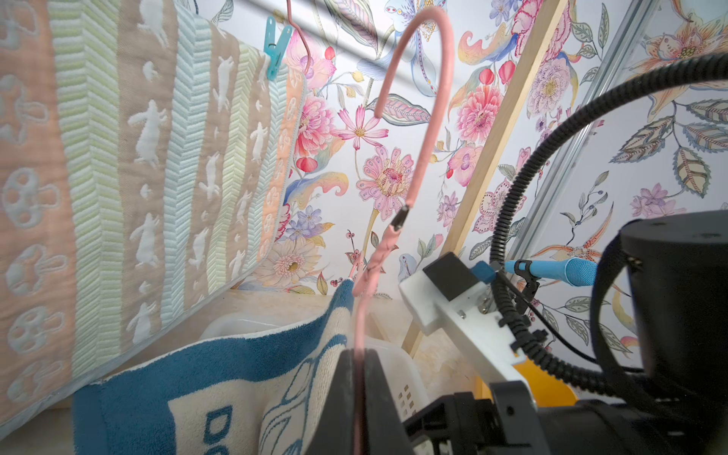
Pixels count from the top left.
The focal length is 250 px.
1. which one is more distant the spot at pixel x=341, y=63 or the spot at pixel x=107, y=357
A: the spot at pixel x=107, y=357
B: the spot at pixel x=341, y=63
B
2. which one is more distant the spot at pixel x=568, y=274 or the spot at pixel x=269, y=349
A: the spot at pixel x=568, y=274
B: the spot at pixel x=269, y=349
A
3. which one is more distant the spot at pixel x=365, y=239 or the spot at pixel x=247, y=263
A: the spot at pixel x=365, y=239
B: the spot at pixel x=247, y=263
A
4. what's the real distance the spot at pixel x=269, y=349 to the spot at pixel x=247, y=263
A: 0.243 m
B: 0.149 m
B
5. Where along the depth axis is the spot at pixel x=179, y=364, counting from the camera?
A: 0.356 m
B: 0.224 m
B
6. How far would I have to move to get from the spot at pixel x=107, y=357 to the spot at pixel x=568, y=274 in a straight line?
A: 0.355 m
B: 0.635 m
B
7. For the log: distance between the spot at pixel x=179, y=364 and the spot at pixel x=365, y=239?
A: 1.702 m
B: 0.838 m
C: 0.412 m
C
